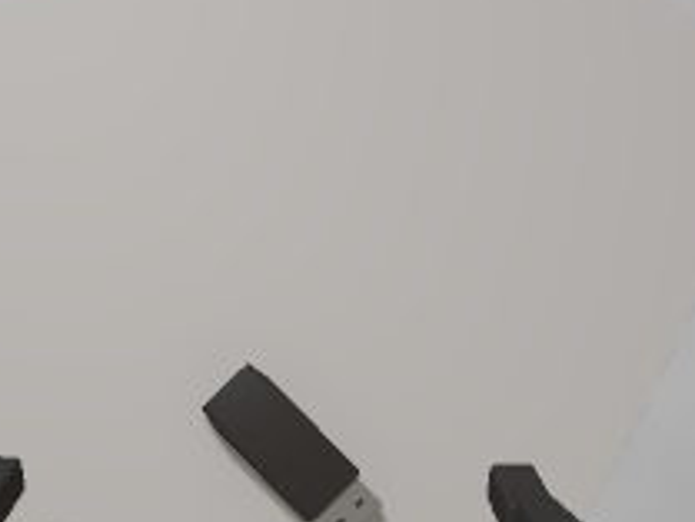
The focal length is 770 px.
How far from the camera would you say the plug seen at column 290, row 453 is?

6.6 inches

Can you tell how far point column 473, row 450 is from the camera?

7.2 inches

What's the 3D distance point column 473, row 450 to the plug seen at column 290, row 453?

1.8 inches

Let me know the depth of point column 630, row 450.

7.5 inches

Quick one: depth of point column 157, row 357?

6.9 inches

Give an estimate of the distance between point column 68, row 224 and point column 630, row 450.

6.1 inches

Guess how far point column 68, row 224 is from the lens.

7.1 inches

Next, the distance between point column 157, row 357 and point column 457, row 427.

2.9 inches

